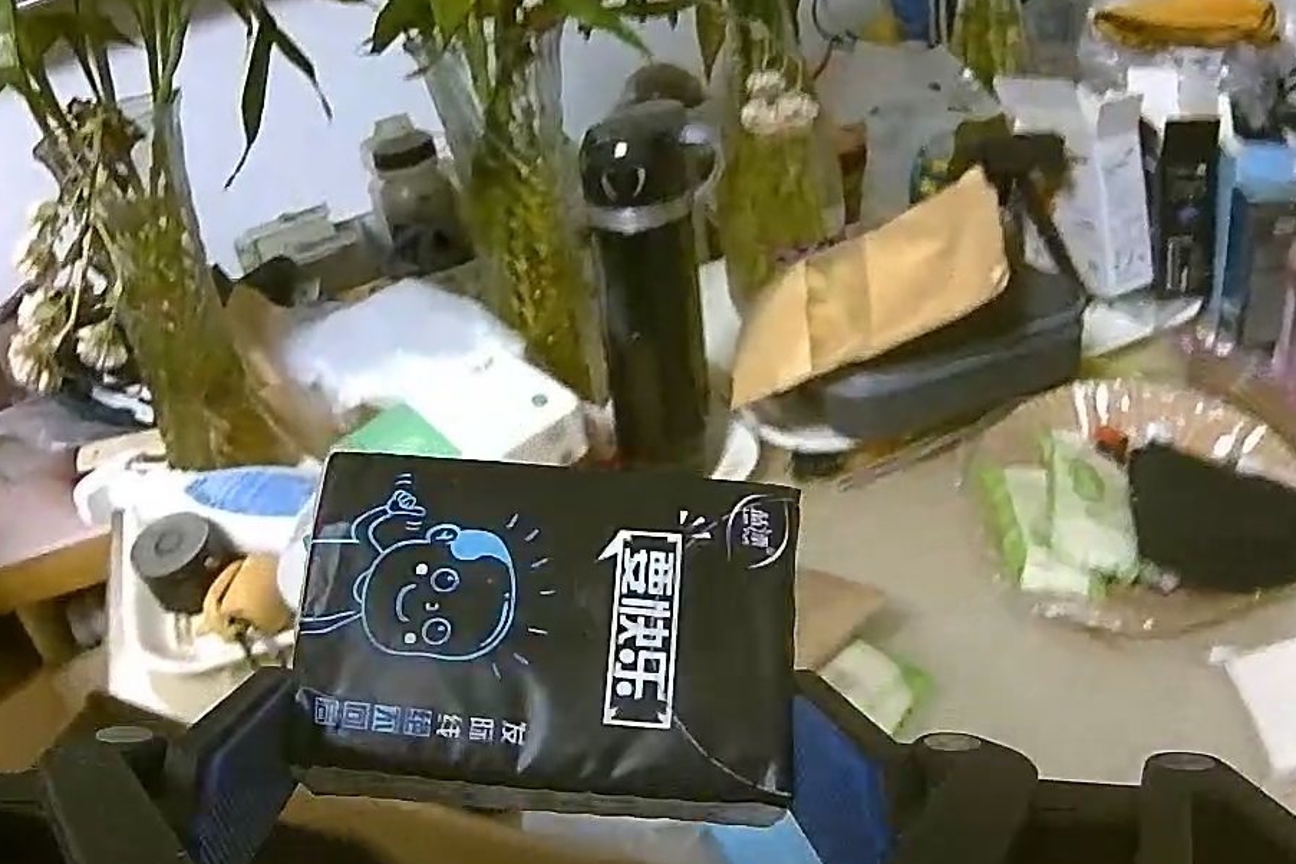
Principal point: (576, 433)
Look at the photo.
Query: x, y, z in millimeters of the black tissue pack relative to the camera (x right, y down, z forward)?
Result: 0, 22, 128
